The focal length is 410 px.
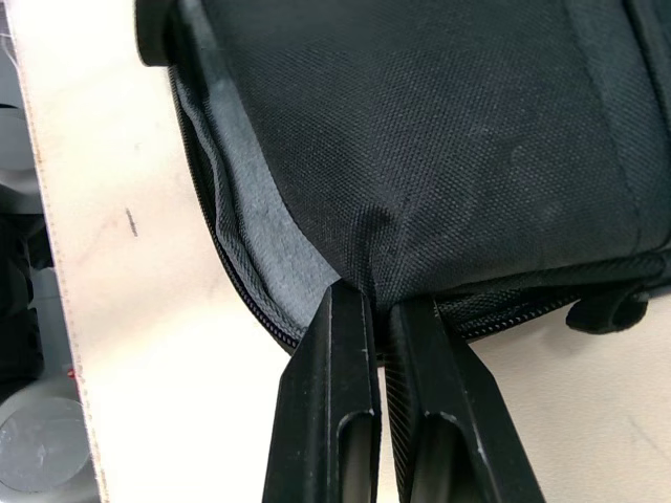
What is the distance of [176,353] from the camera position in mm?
150

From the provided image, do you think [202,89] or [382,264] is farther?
[202,89]

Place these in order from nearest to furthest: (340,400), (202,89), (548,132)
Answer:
(340,400), (548,132), (202,89)

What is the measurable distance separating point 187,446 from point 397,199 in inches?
4.58

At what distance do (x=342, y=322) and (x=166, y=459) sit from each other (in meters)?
0.108

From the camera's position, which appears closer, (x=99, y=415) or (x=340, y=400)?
(x=340, y=400)

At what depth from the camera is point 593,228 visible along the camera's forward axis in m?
0.082

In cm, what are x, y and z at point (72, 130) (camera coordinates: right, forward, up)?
(-11.8, 18.3, 5.4)

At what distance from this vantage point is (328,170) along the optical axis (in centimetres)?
9.2

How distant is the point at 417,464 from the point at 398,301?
0.028m

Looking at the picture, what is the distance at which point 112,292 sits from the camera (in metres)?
0.162

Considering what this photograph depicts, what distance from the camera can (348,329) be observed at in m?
0.072

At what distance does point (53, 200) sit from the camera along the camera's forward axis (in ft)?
0.583

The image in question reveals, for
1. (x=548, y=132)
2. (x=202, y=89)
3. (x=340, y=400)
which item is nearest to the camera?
(x=340, y=400)

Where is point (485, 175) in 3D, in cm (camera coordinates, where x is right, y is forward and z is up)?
(3.0, 8.2, 1.5)

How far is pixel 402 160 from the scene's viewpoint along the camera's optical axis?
0.275 ft

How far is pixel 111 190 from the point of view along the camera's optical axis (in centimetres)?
17.2

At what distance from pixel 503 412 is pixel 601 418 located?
0.244 ft

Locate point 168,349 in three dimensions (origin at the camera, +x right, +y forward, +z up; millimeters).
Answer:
(-62, 151, -37)

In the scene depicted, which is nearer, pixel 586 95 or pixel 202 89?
pixel 586 95

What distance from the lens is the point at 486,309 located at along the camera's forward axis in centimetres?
9.1

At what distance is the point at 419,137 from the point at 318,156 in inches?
0.94
